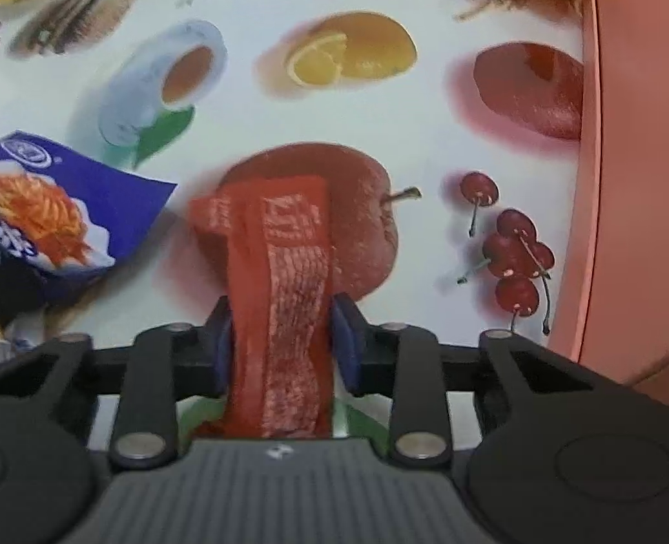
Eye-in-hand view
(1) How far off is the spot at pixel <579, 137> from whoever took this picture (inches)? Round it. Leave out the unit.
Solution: 9
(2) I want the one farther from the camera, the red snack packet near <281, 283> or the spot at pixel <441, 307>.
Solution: spot at pixel <441, 307>
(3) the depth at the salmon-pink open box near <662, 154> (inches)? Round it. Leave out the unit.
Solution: 4
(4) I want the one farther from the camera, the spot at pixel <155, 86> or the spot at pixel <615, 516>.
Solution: spot at pixel <155, 86>
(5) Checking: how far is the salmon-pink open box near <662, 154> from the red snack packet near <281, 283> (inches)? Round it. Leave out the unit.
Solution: 5
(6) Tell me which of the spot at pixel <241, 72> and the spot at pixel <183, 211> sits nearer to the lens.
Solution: spot at pixel <183, 211>
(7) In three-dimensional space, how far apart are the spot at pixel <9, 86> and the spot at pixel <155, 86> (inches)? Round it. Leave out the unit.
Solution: 5
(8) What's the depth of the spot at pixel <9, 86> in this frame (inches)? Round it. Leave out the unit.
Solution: 10
